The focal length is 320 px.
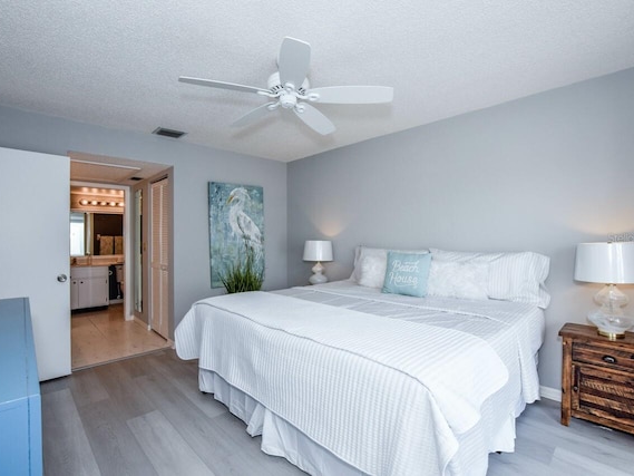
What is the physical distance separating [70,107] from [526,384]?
4162 mm

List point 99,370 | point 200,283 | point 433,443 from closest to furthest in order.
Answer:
point 433,443 → point 99,370 → point 200,283

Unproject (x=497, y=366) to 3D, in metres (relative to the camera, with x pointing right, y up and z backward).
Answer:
(0.87, -0.62, -1.59)

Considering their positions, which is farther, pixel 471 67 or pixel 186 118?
pixel 186 118

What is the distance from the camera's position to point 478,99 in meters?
2.84

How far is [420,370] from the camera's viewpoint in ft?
4.28

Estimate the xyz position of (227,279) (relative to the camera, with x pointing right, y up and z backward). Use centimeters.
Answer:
(-119, -55, -420)

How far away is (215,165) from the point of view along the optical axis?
419 centimetres

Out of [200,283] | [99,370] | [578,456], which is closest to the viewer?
[578,456]

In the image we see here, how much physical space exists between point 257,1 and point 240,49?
44 cm

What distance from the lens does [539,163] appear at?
2.75m

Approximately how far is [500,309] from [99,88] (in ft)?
11.4

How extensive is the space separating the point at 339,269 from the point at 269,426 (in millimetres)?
2660

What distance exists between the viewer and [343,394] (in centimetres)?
146

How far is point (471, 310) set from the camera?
2.34m

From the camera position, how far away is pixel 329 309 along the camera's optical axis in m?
2.30

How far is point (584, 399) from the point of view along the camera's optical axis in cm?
222

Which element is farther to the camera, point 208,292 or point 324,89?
point 208,292

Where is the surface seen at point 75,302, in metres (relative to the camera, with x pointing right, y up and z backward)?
(-4.12, -1.10, -5.28)

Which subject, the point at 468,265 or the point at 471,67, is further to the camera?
the point at 468,265

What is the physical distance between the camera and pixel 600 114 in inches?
98.1

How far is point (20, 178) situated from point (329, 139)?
3085mm

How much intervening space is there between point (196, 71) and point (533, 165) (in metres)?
2.80
